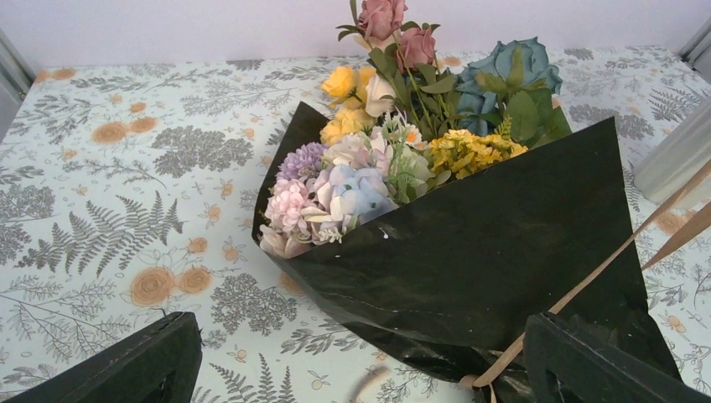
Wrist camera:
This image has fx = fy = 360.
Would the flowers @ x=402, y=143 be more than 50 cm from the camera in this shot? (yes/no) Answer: no
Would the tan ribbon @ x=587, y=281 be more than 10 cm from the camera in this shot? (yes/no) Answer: yes
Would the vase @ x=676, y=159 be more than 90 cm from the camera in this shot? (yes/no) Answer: no
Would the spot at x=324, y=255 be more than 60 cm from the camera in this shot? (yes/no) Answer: no
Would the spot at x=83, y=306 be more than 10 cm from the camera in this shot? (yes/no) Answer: yes
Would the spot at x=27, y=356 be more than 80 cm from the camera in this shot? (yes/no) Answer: no
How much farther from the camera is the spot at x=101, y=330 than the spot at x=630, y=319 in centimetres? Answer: 6.4 cm
